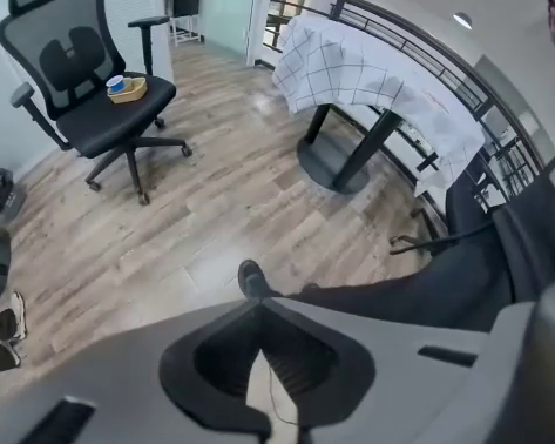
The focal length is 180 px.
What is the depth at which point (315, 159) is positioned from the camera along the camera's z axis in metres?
1.147

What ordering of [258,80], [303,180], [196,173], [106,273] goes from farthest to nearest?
[258,80] > [303,180] > [196,173] > [106,273]

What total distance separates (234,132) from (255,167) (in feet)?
1.116

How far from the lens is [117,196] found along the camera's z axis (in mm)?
756

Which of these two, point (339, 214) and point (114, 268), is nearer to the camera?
point (114, 268)

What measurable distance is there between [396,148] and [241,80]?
5.191ft

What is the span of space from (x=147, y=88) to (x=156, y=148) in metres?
0.457

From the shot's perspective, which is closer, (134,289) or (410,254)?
(134,289)

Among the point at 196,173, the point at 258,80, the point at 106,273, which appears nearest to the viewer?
the point at 106,273

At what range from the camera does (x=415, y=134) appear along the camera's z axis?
48.95 inches

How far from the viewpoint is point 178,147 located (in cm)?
96.0

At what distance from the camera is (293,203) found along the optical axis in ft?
3.238

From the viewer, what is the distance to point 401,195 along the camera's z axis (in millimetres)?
1247

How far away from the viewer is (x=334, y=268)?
899 millimetres

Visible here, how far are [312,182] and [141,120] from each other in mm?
952

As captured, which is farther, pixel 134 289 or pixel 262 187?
pixel 262 187

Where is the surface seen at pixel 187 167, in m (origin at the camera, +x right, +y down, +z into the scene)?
(-0.527, -0.320, 0.921)

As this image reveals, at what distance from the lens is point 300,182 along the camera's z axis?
105.5 cm

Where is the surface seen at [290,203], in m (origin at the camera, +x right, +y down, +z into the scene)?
(0.073, -0.102, 0.982)

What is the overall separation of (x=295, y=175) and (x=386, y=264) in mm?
780

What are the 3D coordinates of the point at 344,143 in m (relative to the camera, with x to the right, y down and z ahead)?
(0.541, -0.614, 1.298)

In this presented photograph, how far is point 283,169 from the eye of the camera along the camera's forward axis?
106.4 cm

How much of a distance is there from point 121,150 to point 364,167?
5.251ft
